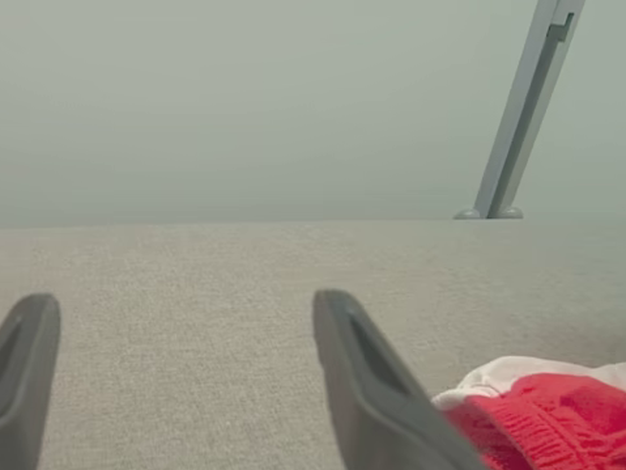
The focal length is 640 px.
What distance is the surface at (472, 4) from the camera at? Round it. Reply in plain English. The camera is separated from the surface at (472, 4) by 31 inches.
Now find how far the surface at (397, 59) is from the surface at (81, 106). Round it. Reply in plain English. The surface at (81, 106) and the surface at (397, 59) are 14 inches apart.
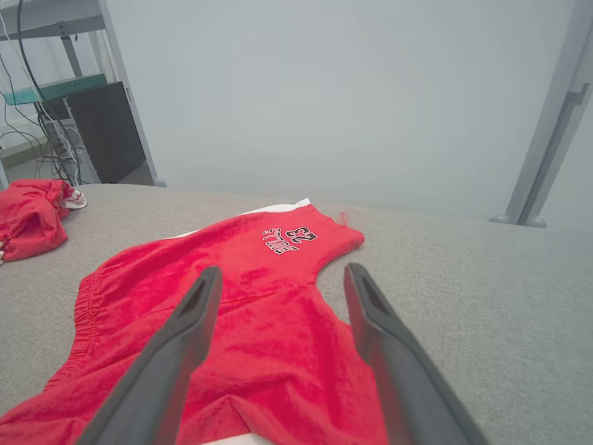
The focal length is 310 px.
What distance is the surface at (434, 39) from the camera at? Round it. Reply in plain English. The camera is separated from the surface at (434, 39) by 22 inches.
Now find how far the surface at (349, 371) is from the surface at (413, 408). Round it. Reply in plain English. The surface at (413, 408) and the surface at (349, 371) are 6 inches apart.
